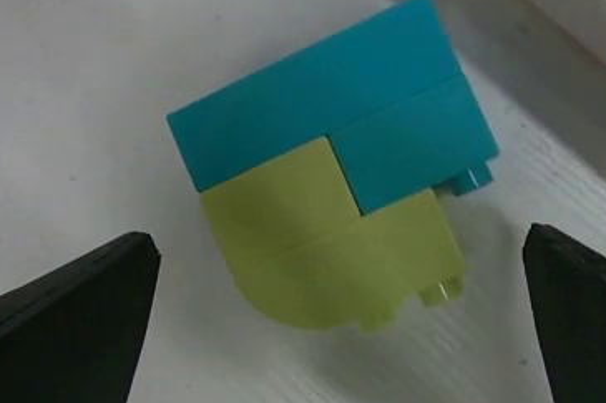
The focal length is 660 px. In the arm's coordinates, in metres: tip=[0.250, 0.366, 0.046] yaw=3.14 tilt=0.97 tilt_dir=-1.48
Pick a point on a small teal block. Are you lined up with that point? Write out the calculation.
Small teal block: pixel (427, 141)
Going straight down, the gripper lands at: (338, 243)
Error right in the image ~ 0.021 m
Error up in the image ~ 0.021 m
Image right, in the arm's axes = (cos(yaw), sin(yaw)) = (cos(3.14), sin(3.14)) = (-1.000, 0.002)
Image up, in the arm's axes = (-sin(yaw), cos(yaw)) = (-0.002, -1.000)
Move = error right * image right + error up * image up = 0.021 * (-1.000, 0.002) + 0.021 * (-0.002, -1.000) = (-0.021, -0.021) m
Target = tip + move = (0.250, 0.366) + (-0.021, -0.021) = (0.229, 0.345) m
Length of the move = sqrt((-0.021)**2 + (-0.021)**2) = 0.030 m
Lined up (within 0.02 m)? 0.030 >= 0.02, so no
